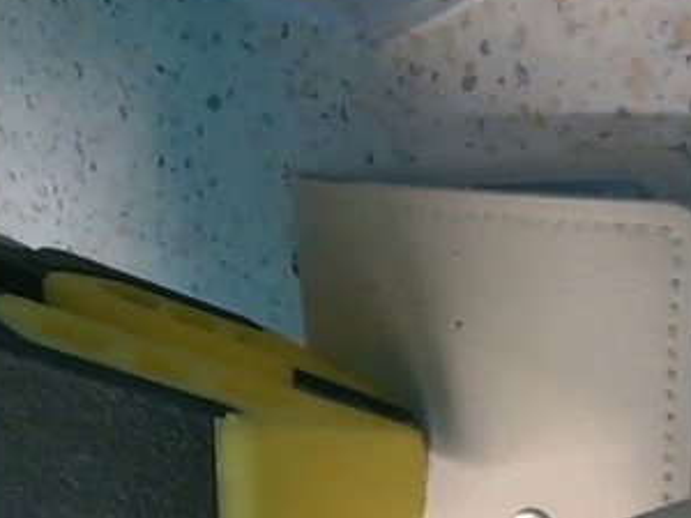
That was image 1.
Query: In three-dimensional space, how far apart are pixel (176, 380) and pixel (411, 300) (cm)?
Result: 4.5
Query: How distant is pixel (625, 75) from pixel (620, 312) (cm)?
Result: 3.5
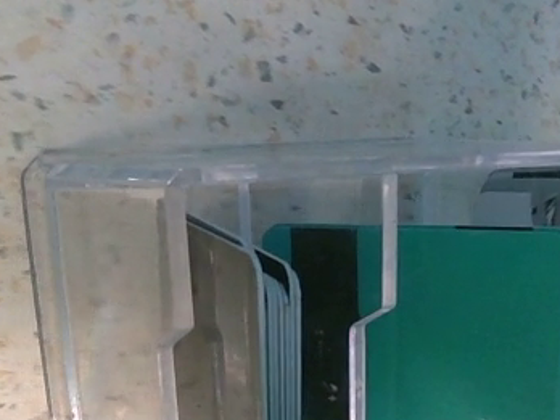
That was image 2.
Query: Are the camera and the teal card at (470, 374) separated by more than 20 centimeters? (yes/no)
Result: No
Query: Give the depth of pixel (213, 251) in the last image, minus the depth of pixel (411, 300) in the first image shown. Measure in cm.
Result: -4.6
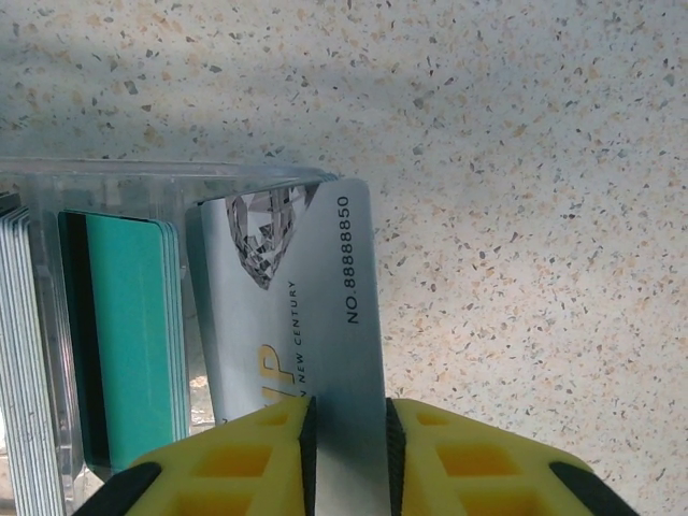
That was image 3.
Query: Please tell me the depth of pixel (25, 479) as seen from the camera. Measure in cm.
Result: 10.0
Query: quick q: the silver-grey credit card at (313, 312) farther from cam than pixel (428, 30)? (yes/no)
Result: No
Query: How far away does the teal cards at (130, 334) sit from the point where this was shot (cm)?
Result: 11.1
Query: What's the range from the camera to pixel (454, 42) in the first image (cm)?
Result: 14.5
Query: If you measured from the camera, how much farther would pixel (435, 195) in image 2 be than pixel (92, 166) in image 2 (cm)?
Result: 3.6
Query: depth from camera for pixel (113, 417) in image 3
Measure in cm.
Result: 11.8
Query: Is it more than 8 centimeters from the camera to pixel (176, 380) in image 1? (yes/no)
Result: Yes
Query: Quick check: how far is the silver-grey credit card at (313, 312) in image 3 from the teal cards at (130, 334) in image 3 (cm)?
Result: 5.4
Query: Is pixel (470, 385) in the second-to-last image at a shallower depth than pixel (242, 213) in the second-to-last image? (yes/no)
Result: Yes
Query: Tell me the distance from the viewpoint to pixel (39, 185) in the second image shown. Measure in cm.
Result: 12.5
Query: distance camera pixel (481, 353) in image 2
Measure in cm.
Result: 11.2
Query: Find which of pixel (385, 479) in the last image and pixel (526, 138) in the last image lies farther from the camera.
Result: pixel (526, 138) in the last image
